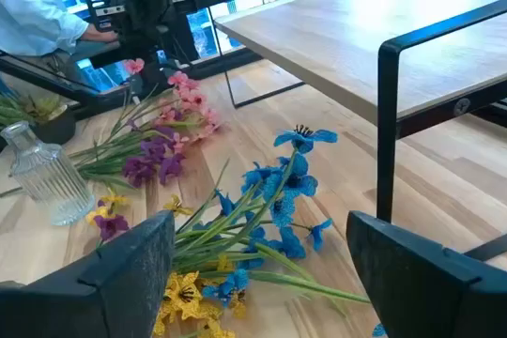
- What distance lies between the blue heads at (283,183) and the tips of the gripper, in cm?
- 9.8 centimeters.
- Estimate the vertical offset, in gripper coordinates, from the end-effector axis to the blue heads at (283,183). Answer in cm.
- Down by 2.5 centimeters.
